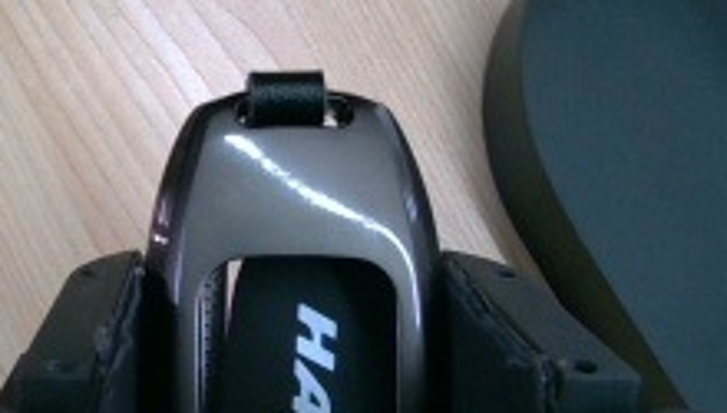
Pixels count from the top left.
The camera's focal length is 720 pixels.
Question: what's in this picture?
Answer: A shiny dark metallic object with a black loop on top and white letters on its black center sits between two black gripper fingers, over a light wood surface with a dark rounded object at the right.

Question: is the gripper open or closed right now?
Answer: It's partly open, with its fingers on either side of a shiny dark object.

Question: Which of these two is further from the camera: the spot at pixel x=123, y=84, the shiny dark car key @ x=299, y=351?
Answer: spot at pixel x=123, y=84

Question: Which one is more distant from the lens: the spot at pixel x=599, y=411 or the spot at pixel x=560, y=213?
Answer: spot at pixel x=560, y=213

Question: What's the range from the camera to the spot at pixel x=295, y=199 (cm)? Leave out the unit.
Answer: 8.3

